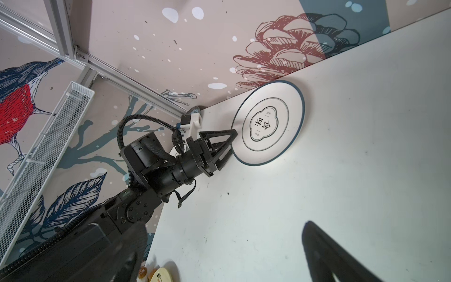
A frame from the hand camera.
<question>In this picture, the top plate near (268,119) is left of the gripper or right?</question>
<answer>The answer is right.</answer>
<question>How far must you still advance to be level with the top plate?</question>
<answer>The top plate: 25.8 cm.</answer>
